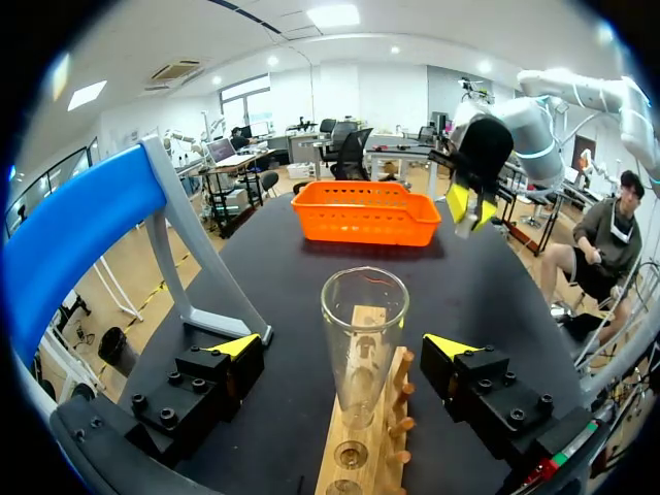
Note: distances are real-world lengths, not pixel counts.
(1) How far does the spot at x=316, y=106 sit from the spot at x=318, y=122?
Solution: Approximately 420 mm
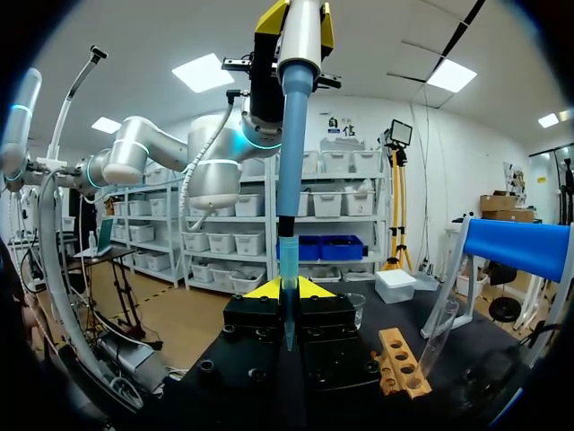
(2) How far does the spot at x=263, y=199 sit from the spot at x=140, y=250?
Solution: Approximately 2486 mm
